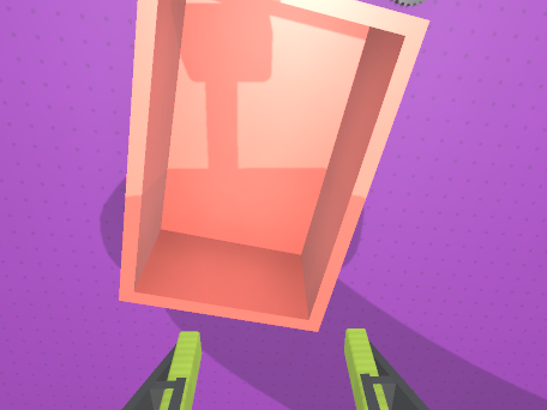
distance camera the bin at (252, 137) 0.283 m
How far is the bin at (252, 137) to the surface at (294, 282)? 0.098 m
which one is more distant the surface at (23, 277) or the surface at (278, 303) the surface at (23, 277)
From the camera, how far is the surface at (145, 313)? 0.348 m
